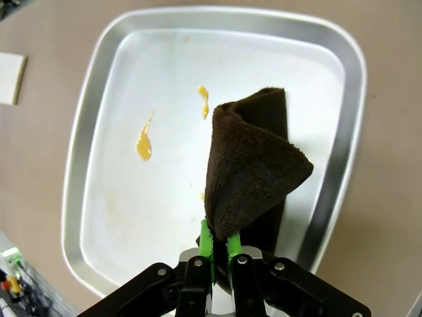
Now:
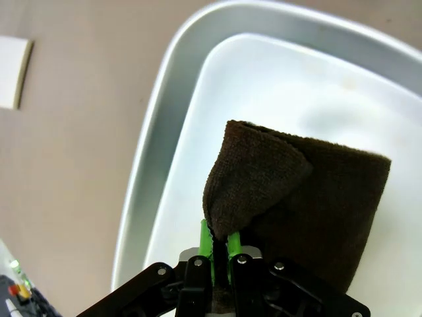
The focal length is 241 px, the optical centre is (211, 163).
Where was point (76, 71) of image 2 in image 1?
[55, 71]
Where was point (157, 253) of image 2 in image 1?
[94, 169]
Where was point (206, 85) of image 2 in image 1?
[118, 62]
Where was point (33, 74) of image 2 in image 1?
[27, 78]
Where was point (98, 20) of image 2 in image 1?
[68, 38]
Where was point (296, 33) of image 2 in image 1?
[156, 24]
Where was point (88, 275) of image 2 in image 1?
[55, 212]
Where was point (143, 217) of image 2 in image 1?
[84, 142]
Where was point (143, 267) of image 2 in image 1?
[86, 184]
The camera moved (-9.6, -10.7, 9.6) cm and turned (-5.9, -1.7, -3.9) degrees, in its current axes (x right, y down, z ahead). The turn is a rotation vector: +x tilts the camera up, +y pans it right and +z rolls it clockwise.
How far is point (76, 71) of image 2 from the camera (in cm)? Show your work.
Match in image 1: (55, 71)
Lens distortion: too large to triangulate
Depth ≈ 21.7 cm
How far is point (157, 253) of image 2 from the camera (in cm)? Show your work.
Match in image 1: (94, 169)
Lens distortion: too large to triangulate
Depth ≈ 19.1 cm
